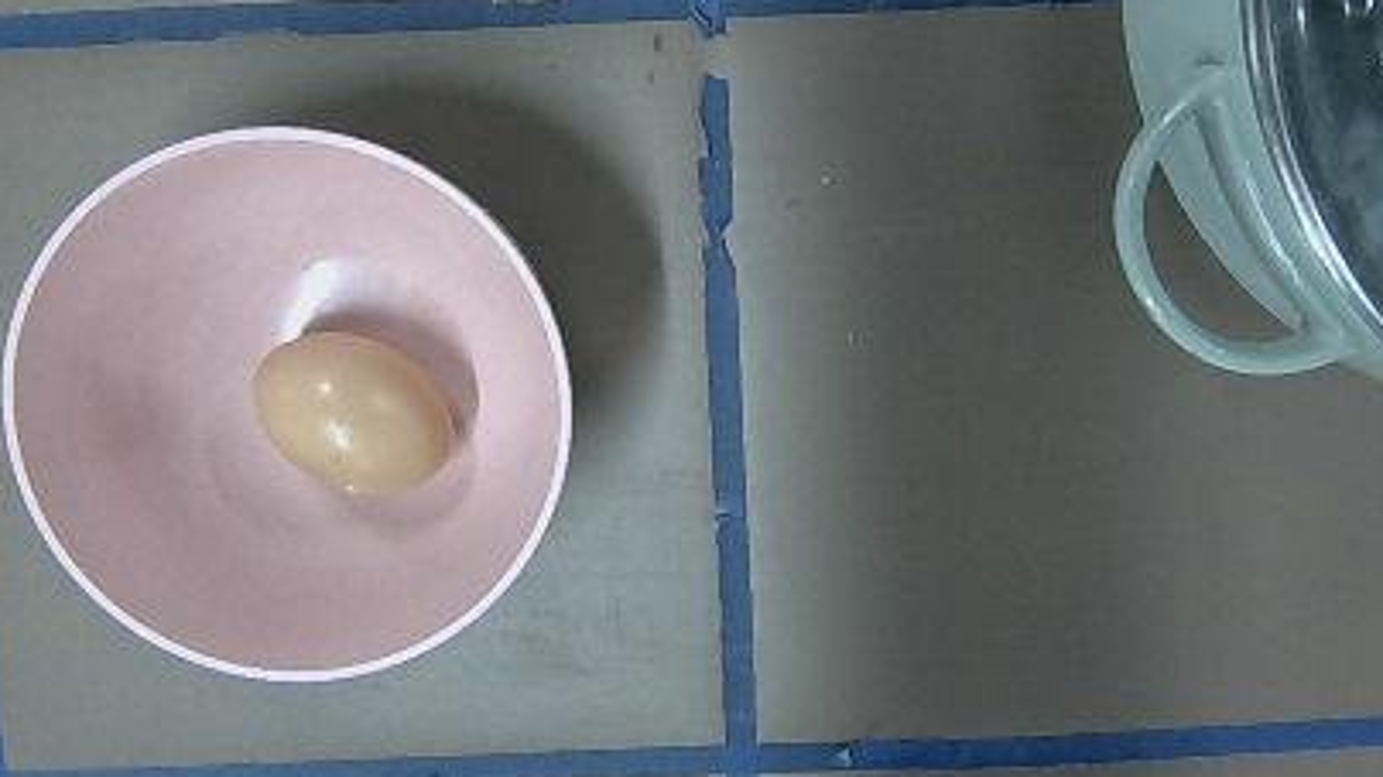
### Does the egg at (x=354, y=412) lie within pixel columns 0 to width / 2?
Yes.

### If something struck the bowl at (x=124, y=532) on its right as seen in the photo, would the bowl at (x=124, y=532) move toward the middle or the edge of the frame?
The edge.

### To reach the bowl at (x=124, y=532) from the image centre, should the gripper move towards or away from the image's right edge?
Away from.

